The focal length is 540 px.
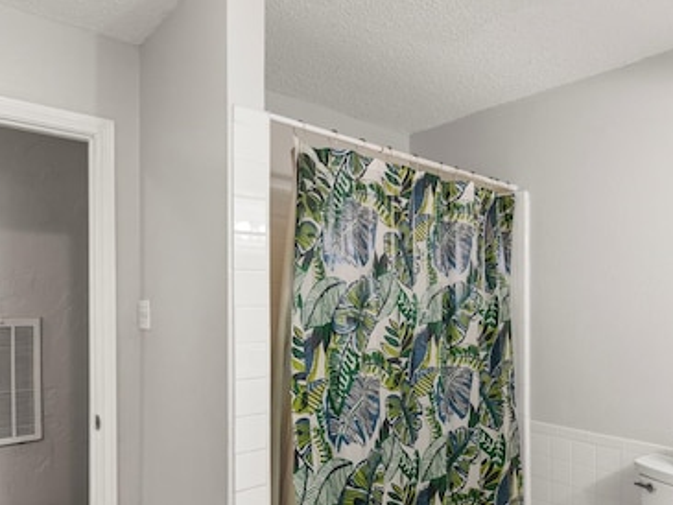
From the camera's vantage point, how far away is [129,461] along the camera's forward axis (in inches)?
80.4

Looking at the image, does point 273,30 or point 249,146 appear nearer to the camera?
point 249,146

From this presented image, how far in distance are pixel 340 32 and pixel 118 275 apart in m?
1.25

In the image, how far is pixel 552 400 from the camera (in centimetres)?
245

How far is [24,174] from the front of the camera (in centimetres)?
284

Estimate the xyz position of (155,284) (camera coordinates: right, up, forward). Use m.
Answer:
(-0.65, -0.12, 1.98)

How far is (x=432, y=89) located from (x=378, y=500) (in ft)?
6.01

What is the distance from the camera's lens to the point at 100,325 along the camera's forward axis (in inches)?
80.5

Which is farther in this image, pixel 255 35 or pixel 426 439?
pixel 426 439

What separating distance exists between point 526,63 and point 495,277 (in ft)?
3.02

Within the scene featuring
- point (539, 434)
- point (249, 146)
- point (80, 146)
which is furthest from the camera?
point (80, 146)

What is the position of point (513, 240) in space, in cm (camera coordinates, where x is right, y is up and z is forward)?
(86, 5, 261)

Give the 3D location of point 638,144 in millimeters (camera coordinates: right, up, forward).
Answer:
(1259, 443, 2245)

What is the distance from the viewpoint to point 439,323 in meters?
2.12

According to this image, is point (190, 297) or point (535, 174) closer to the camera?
point (190, 297)

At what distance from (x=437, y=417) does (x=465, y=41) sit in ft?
4.86

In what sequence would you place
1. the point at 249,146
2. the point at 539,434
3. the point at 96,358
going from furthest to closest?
1. the point at 539,434
2. the point at 96,358
3. the point at 249,146

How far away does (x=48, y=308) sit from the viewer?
9.39ft

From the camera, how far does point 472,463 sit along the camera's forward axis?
7.26ft

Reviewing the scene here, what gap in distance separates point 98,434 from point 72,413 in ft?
3.35

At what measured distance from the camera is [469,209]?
2.28 meters

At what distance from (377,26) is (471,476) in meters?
1.84

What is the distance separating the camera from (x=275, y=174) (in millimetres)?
2011
